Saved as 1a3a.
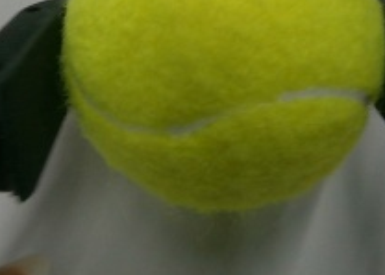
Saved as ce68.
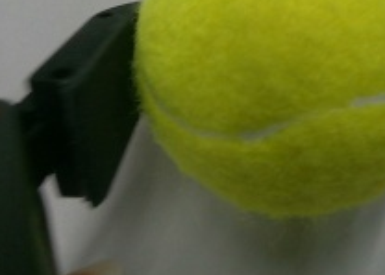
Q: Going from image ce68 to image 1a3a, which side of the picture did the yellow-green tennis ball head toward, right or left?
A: left
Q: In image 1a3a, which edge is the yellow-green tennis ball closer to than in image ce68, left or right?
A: left
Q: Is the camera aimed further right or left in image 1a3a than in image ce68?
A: right
